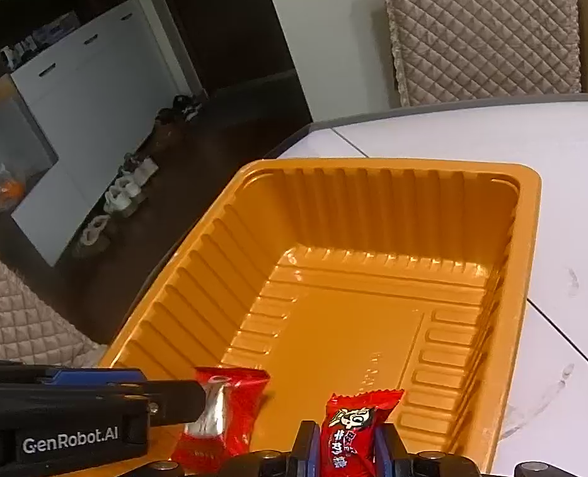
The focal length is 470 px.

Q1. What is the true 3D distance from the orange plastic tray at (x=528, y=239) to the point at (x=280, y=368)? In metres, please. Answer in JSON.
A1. {"result_m": 0.169}

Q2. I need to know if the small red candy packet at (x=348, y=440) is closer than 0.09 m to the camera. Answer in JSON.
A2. {"result": false}

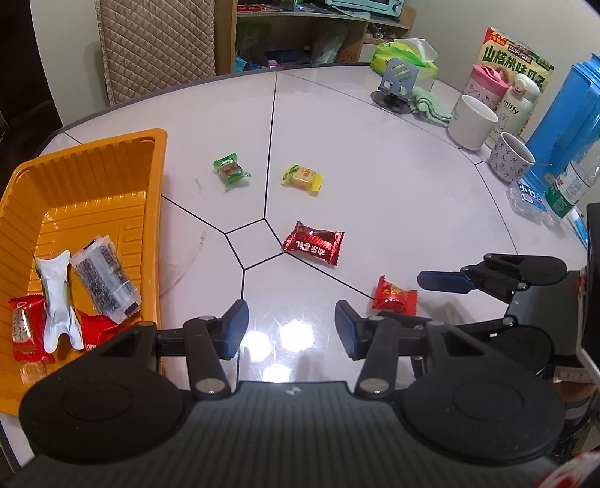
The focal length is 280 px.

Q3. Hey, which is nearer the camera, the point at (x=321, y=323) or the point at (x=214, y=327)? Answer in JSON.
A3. {"result": "point at (x=214, y=327)"}

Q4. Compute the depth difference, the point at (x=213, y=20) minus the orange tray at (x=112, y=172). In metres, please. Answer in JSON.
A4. {"result_m": 0.501}

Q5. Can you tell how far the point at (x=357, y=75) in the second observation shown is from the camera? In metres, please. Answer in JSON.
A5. {"result_m": 0.551}

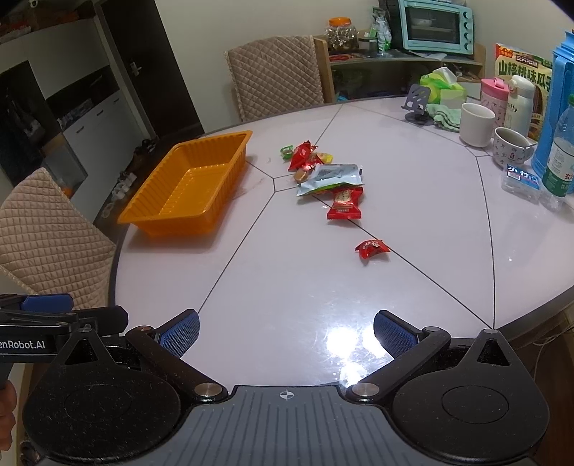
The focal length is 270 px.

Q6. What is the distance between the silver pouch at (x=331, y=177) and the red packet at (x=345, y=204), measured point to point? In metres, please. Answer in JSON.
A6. {"result_m": 0.078}

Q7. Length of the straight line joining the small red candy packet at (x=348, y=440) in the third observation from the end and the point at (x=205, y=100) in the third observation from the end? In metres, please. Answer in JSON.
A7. {"result_m": 3.139}

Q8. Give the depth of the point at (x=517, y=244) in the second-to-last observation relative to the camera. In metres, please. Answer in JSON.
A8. {"result_m": 0.327}

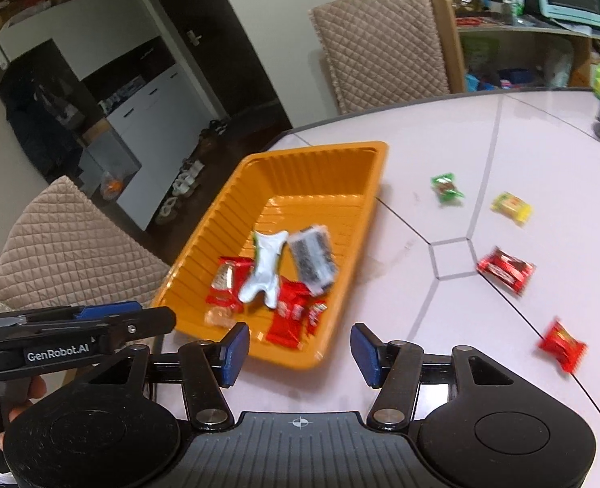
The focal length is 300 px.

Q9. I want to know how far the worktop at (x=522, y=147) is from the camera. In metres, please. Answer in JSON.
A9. {"result_m": 0.338}

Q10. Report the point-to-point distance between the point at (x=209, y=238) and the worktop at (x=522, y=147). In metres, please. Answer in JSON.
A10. {"result_m": 0.462}

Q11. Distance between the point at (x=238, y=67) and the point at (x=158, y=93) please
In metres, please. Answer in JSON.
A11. {"result_m": 0.862}

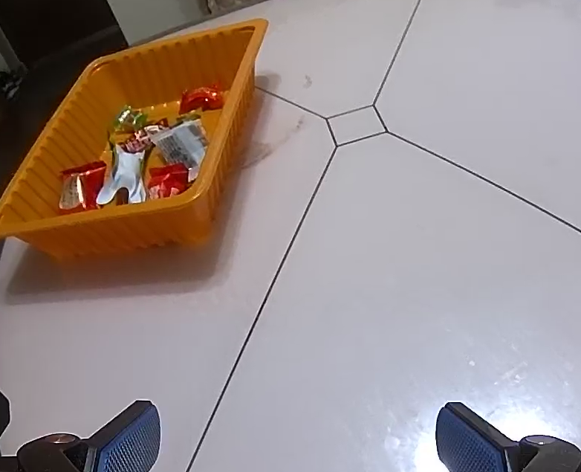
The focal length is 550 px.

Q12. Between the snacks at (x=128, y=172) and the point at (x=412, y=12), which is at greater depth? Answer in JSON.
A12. {"result": "point at (x=412, y=12)"}

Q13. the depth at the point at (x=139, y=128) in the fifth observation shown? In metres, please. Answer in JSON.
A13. {"result_m": 0.567}

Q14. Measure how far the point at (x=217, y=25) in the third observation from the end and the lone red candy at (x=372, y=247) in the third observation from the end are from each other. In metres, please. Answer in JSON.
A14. {"result_m": 1.466}

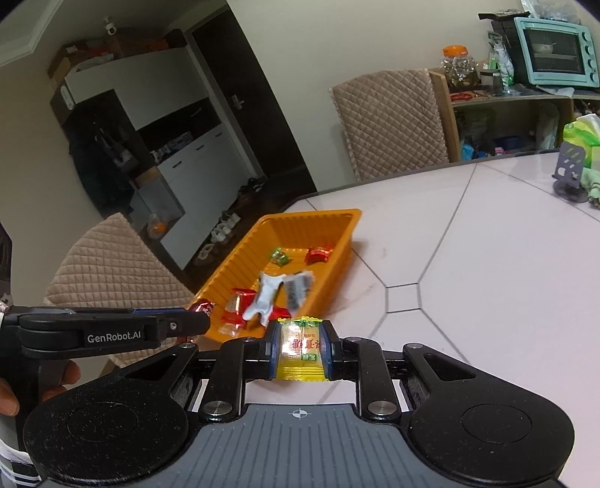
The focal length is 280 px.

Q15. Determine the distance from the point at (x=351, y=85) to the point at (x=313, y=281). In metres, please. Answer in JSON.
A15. {"result_m": 0.952}

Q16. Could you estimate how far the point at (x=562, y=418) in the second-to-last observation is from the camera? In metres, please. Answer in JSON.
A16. {"result_m": 0.262}

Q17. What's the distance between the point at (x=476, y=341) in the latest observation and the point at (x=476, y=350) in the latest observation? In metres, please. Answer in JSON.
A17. {"result_m": 0.013}

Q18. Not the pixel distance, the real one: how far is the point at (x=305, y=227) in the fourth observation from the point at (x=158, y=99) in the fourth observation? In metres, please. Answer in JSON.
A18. {"result_m": 2.496}

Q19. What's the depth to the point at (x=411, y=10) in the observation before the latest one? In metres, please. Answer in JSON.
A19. {"result_m": 0.615}

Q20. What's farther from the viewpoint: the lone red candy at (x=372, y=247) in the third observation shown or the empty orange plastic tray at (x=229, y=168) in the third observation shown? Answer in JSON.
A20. {"result": "empty orange plastic tray"}

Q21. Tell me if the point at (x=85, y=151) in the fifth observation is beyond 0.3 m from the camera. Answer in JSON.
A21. {"result": true}

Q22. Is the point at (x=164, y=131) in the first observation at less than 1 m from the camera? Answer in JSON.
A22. {"result": false}

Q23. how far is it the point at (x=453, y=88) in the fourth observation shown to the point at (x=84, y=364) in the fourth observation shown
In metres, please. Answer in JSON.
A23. {"result_m": 1.217}

